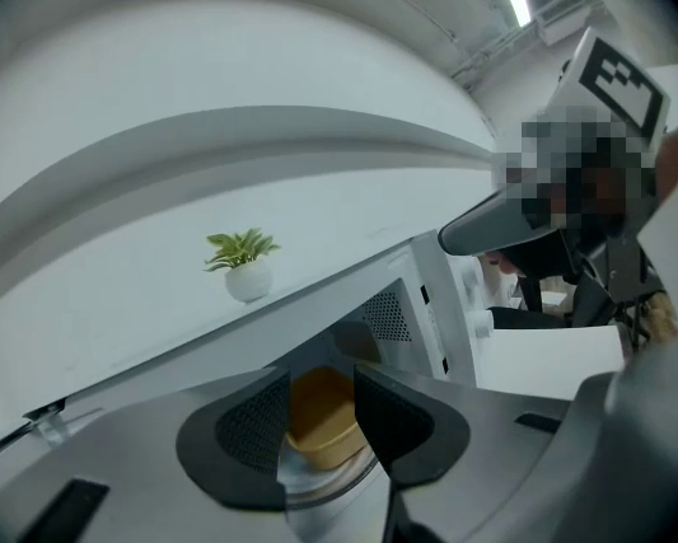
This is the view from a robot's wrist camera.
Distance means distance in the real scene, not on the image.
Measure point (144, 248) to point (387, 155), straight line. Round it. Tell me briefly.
About 103 centimeters.
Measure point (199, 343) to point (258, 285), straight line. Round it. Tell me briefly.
About 14 centimeters.
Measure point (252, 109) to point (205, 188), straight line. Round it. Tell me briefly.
About 25 centimeters.
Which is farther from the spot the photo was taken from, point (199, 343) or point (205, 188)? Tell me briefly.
Farther: point (205, 188)
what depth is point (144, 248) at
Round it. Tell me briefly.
Roughly 35 centimeters.
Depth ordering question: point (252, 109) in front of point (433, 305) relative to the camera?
no
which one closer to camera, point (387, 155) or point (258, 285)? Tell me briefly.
Going with point (258, 285).
